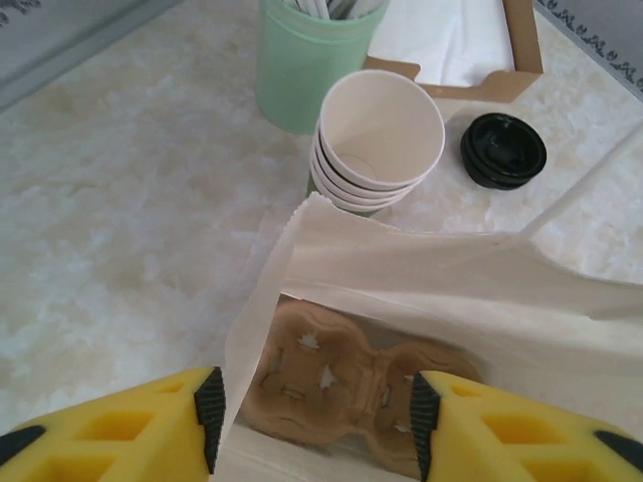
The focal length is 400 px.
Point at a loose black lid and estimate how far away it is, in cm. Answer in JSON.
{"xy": [504, 151], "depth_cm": 44.3}
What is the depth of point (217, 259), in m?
0.383
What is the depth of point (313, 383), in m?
0.360
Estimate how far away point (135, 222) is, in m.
0.380
